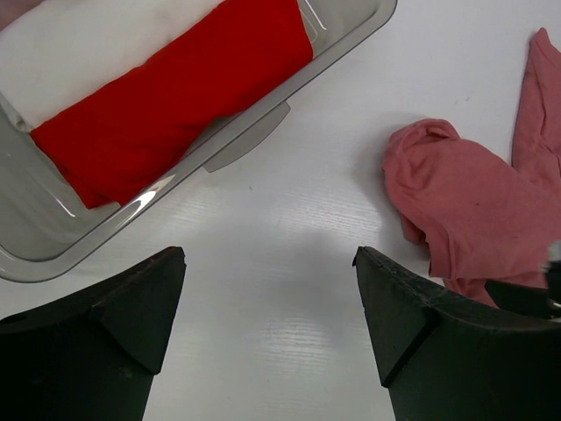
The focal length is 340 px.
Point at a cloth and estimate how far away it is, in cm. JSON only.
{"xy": [116, 140], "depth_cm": 29.7}
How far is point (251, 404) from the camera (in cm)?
36.8
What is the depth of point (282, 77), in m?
0.326
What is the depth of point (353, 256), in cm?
39.9
